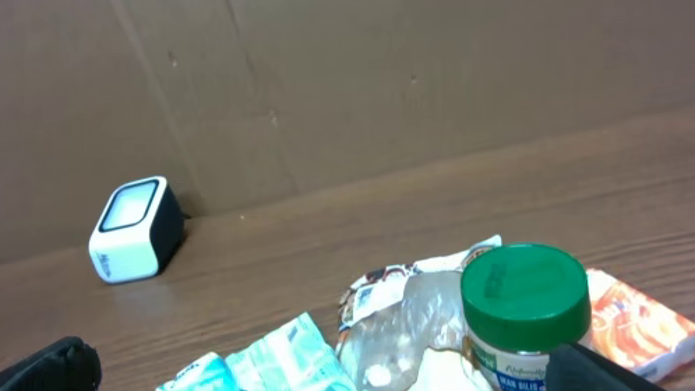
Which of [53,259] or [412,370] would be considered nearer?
[412,370]

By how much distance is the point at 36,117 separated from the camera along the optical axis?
2.096 ft

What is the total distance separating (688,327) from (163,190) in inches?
21.41

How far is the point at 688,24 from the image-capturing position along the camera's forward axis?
1.694ft

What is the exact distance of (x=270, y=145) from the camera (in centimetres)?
62.6

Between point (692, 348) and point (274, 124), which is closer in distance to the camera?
point (692, 348)

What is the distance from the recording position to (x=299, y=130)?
0.612 m

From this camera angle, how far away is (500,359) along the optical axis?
0.240 metres

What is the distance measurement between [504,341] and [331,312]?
0.630ft

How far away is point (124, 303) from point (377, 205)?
0.316 metres

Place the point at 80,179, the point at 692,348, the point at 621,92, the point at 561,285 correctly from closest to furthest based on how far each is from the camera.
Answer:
1. the point at 561,285
2. the point at 692,348
3. the point at 621,92
4. the point at 80,179

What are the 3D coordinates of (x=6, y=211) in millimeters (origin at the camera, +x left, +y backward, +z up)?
(566, -723, -26)

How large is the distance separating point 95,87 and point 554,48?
1.948 feet

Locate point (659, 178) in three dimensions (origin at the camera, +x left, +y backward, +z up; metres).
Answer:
(-0.296, -0.438, 0.017)

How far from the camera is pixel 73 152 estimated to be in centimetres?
66.0

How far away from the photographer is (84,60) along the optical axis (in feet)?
1.949

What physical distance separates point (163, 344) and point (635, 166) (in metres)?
0.498

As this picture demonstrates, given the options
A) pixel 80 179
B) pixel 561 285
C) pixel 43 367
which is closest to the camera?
pixel 43 367

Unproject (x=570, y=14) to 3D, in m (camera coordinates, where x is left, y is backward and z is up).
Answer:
(-0.251, -0.521, 0.205)

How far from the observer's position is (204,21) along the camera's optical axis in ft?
1.831

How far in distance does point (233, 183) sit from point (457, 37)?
360 millimetres

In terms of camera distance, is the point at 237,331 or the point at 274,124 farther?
the point at 274,124

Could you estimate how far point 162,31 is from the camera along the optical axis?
0.568 metres
